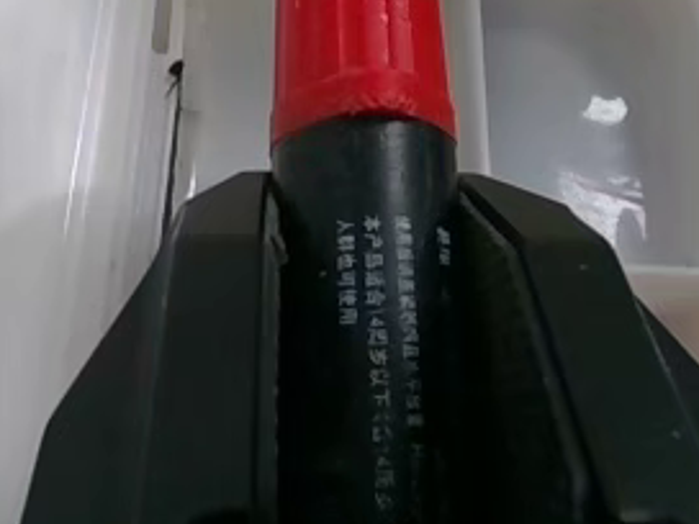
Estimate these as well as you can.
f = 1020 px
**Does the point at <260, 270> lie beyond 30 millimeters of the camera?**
yes

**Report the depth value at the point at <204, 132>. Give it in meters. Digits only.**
0.156

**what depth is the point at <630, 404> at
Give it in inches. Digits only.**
2.6

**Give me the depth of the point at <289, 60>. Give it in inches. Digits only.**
3.9

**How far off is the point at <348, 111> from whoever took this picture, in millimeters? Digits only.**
92

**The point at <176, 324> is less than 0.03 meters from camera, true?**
no

